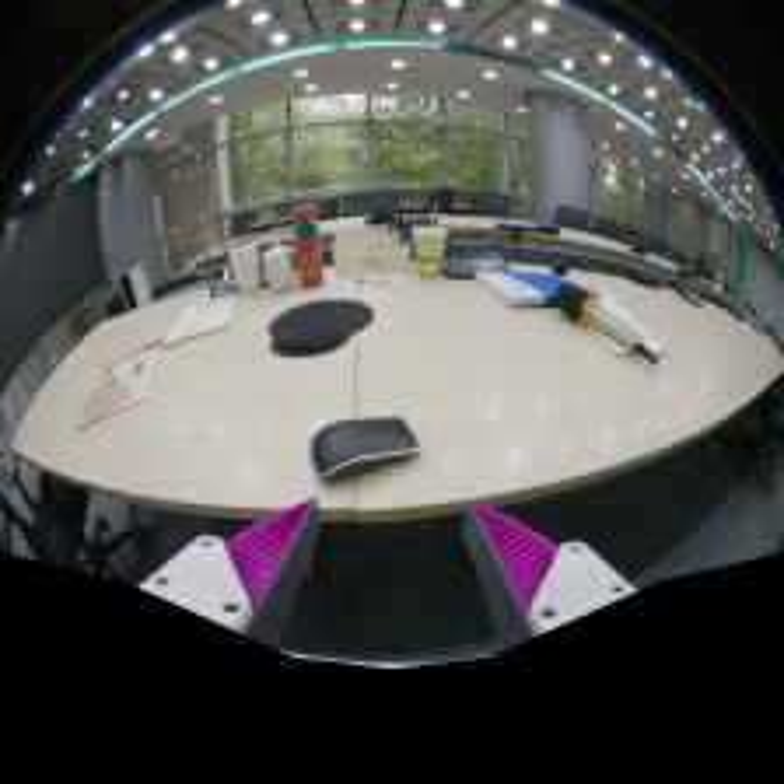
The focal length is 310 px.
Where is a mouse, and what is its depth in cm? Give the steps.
Position in the image: (337, 449)
Opposite edges: (313, 458), (407, 429)
Span in pixels = √((407 − 313)² + (458 − 429)²) = 98 px
True span ≈ 9.9 cm
Depth = focal length × true span / span in pixels = 310 × 9.9 / 98 = 31.3 cm
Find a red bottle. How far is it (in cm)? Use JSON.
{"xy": [306, 215], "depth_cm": 64.5}
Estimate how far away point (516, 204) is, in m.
4.793
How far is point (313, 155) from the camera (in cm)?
400.9
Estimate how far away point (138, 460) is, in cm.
29.5
